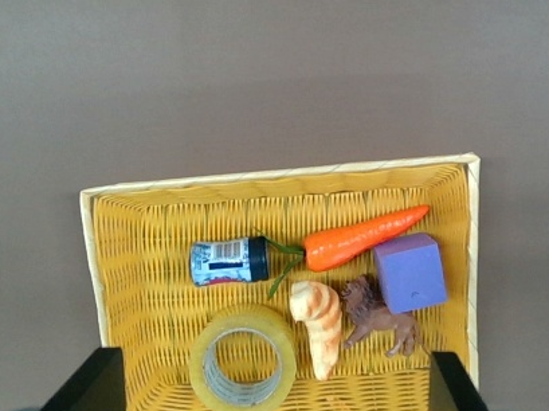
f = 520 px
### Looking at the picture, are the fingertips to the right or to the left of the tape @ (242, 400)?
right

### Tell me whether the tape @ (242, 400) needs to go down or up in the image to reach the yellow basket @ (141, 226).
up

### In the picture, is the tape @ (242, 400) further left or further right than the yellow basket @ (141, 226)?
right

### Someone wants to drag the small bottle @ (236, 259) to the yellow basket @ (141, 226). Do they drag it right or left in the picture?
left

